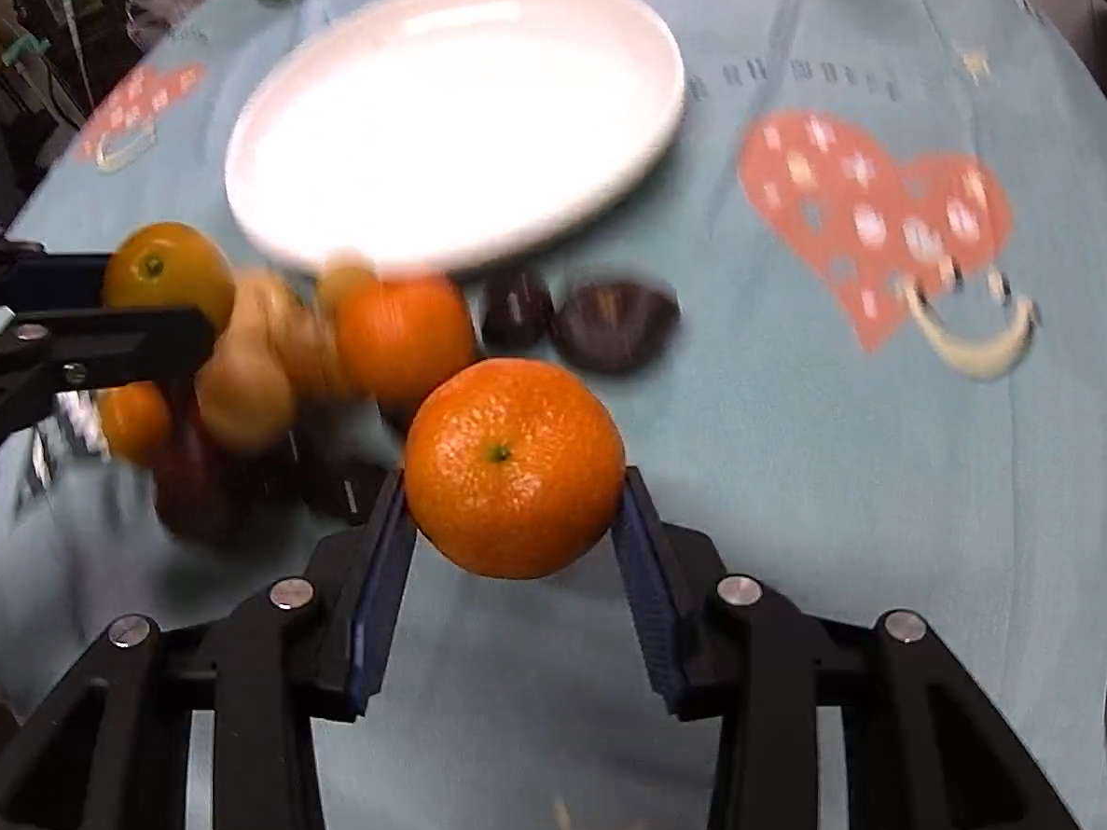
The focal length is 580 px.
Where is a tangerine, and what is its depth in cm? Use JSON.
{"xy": [512, 447], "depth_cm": 10.1}
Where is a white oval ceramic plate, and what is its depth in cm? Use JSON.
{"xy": [476, 115], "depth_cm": 30.1}
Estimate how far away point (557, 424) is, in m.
0.10
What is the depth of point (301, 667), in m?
0.07
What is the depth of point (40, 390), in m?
0.09
